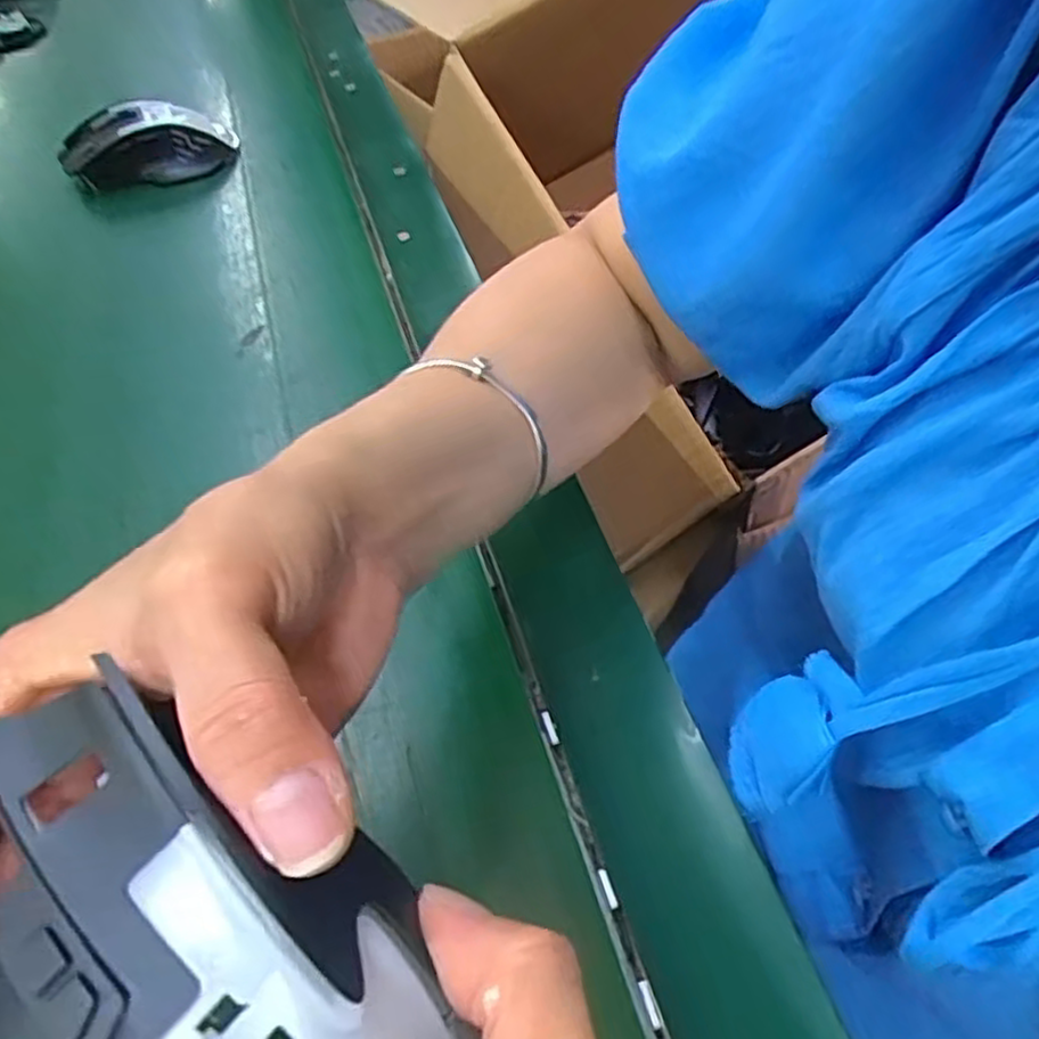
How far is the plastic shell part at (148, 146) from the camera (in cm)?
57.7
